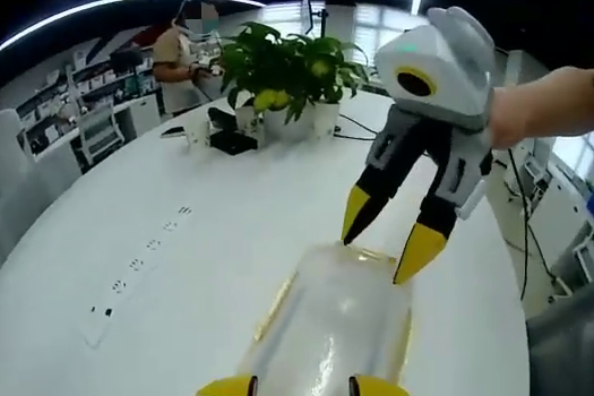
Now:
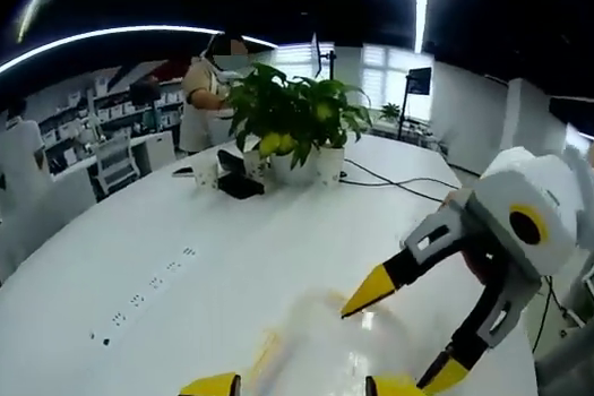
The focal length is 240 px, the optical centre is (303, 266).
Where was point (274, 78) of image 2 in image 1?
[268, 36]
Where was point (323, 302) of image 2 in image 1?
[323, 255]
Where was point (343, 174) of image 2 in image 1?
[337, 129]
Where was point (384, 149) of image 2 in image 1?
[377, 105]
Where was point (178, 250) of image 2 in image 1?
[173, 210]
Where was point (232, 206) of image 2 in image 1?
[225, 163]
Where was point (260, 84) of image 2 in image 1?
[254, 41]
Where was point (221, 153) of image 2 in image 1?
[212, 110]
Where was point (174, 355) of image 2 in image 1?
[179, 316]
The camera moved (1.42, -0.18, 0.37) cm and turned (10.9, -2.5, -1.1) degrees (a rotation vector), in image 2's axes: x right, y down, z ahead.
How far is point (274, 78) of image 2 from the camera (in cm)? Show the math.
Same point in image 1: (268, 36)
Lens distortion: too large to triangulate
Estimated depth ≈ 43.2 cm
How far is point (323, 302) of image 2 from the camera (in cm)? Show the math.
Same point in image 1: (323, 255)
Lens distortion: small
With the camera's turn undone = (323, 255) rotated by (-10.9, 2.5, 1.1) degrees = (334, 301)
Disparity in x = 334 − 323 = 11 px
Pixels from centre = 334 − 303 = 31 px
Depth = (focal length × move right − pixels from centre × move ahead) ÷ disparity = (240 × 1.42 − 31 × 0.37) ÷ 11 = (340.8 − 11.47) ÷ 11 = 329.33 ÷ 11 = 29.9 cm
